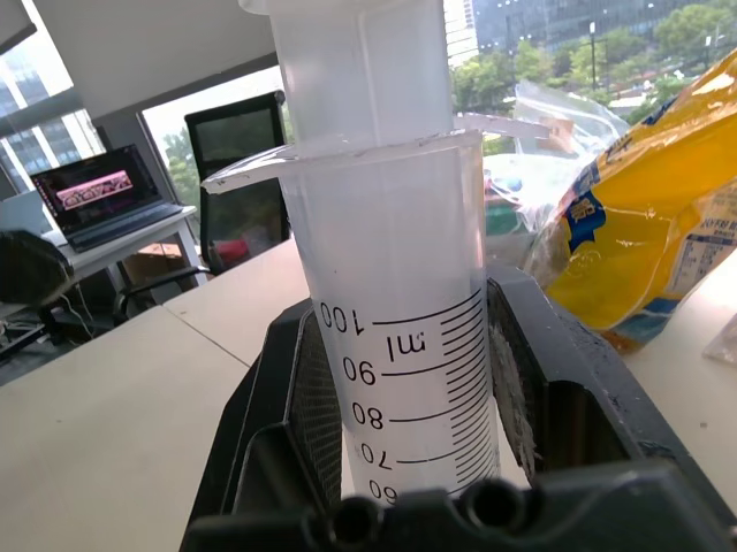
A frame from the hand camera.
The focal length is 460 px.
The graduated barrel at (397, 346) is less than 20 centimeters from camera, true? Answer yes or no.
Yes
Please report the distance between the lens and the spot at (612, 257).
Approx. 27.4 centimeters
From where this photo was taken, how far away is the spot at (431, 56)?
Approx. 6.8 centimeters
How far is the spot at (451, 375) from where the picture was taken?
Approx. 8.0 centimeters
Estimate the true distance between the graduated barrel at (397, 346) and the spot at (371, 485).
Approx. 3.6 centimeters
how far is it the spot at (451, 375) to the spot at (325, 105)
Approx. 4.9 centimeters
between the spot at (371, 485) and the spot at (325, 105) which is further from camera
The spot at (371, 485)
What's the distance to the spot at (422, 435) from the camera position?
Approx. 8.4 centimeters
